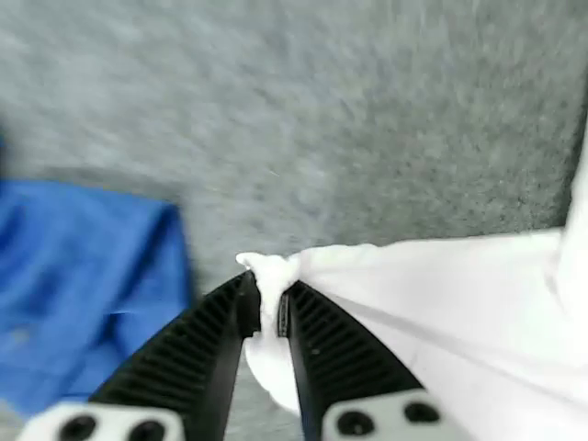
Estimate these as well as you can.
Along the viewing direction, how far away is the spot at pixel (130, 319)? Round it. 17 centimetres.
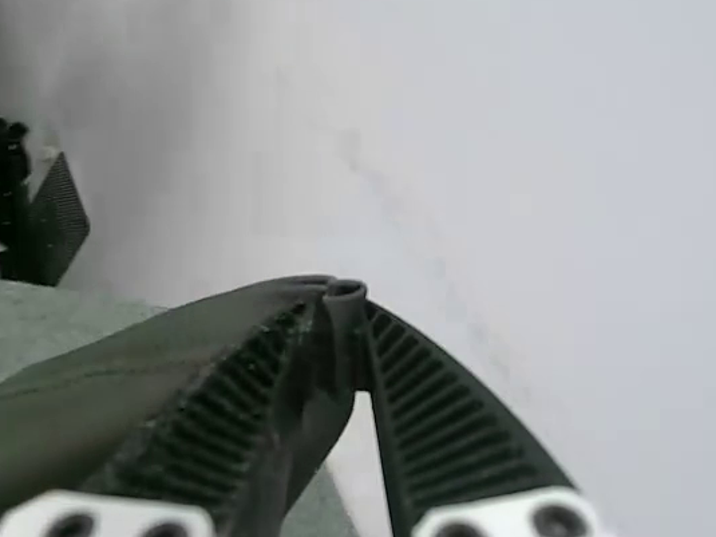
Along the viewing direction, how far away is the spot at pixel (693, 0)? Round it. 40 centimetres.
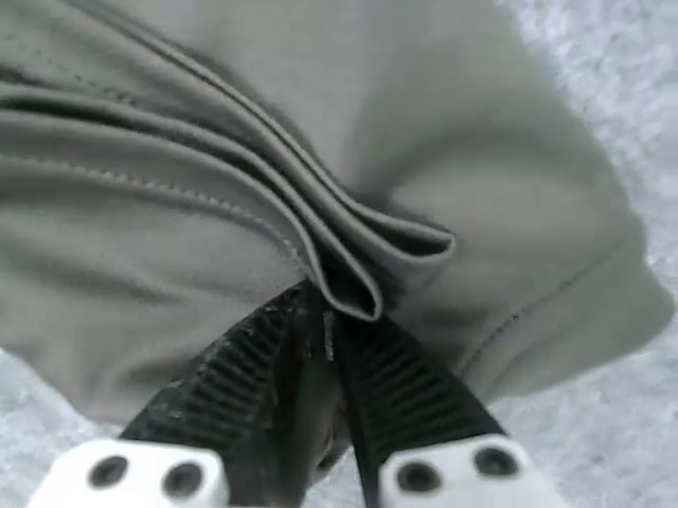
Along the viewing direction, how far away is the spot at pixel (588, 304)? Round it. 12 centimetres.
